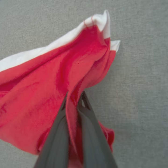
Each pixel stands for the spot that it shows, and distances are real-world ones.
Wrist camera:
Q1. distance from point column 150, row 133 to point column 105, row 123? Tell me briefly.
A1. It's about 4.7 centimetres.

Q2. distance camera point column 150, row 133
Tell me briefly.
A2. Point column 150, row 133 sits about 13.0 centimetres away.

Q3. Is point column 105, row 123 nearer than 6 centimetres to the camera or not? (yes/no)
A3. no

Q4. What's the camera depth reading for point column 17, row 151? Tell me briefly.
A4. The camera is 16.3 centimetres from point column 17, row 151.

Q5. What's the as-the-crow-flies distance from point column 126, row 153 to point column 133, row 29? Tell me briefly.
A5. Around 14.9 centimetres.

Q6. I want to know how far point column 126, row 153 is from the camera. Tell me briefly.
A6. It's about 13.2 centimetres away.

Q7. Which of point column 137, row 64 and point column 20, row 20 is at the greater distance from the camera? Tell me briefly.
A7. Point column 20, row 20 is further.

Q8. How far off is point column 133, row 29 from whoever took this picture? Tell me briefly.
A8. About 15.1 centimetres.

